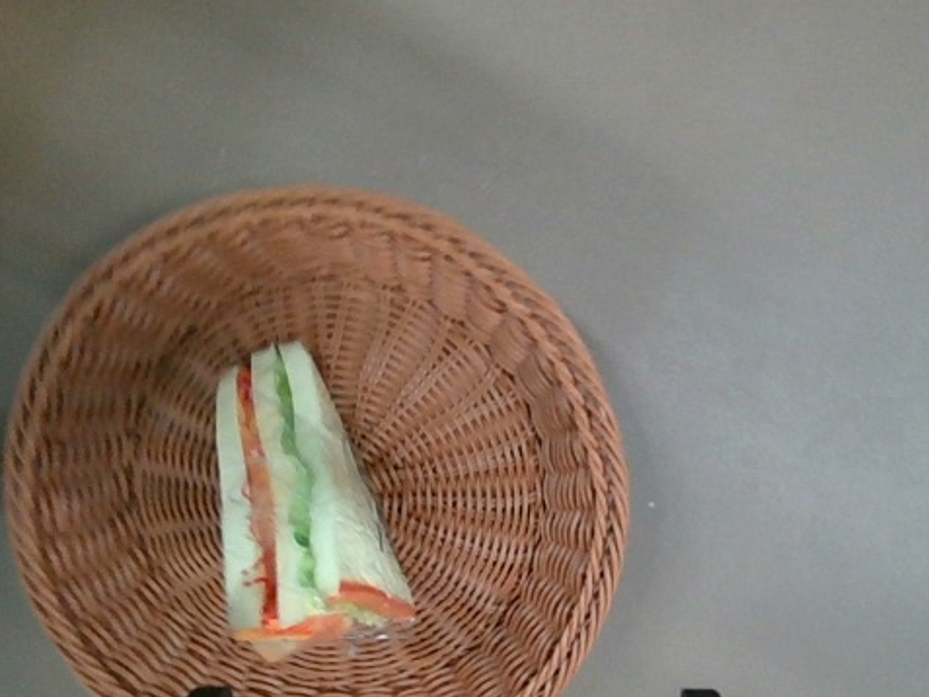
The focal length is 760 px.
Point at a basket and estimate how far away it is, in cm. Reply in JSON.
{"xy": [515, 470], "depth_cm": 38.7}
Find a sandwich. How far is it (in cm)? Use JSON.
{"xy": [297, 505], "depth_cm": 30.7}
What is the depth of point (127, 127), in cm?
37.7
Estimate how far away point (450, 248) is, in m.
0.329
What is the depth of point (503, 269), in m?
0.331
